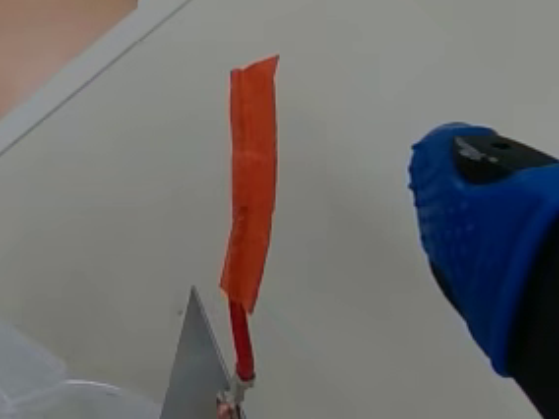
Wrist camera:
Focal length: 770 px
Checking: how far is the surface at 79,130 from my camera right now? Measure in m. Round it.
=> 0.32
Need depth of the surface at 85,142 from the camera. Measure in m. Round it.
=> 0.32
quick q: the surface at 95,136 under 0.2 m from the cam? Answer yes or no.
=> No.
